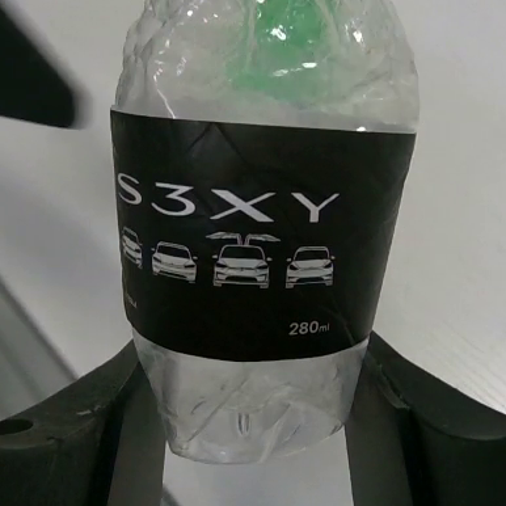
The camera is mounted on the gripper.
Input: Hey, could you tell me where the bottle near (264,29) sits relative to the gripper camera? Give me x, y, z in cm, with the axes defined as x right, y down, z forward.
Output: (0.0, -3.9, 9.0)
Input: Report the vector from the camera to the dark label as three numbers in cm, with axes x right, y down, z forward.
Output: (-0.1, -0.4, 8.9)
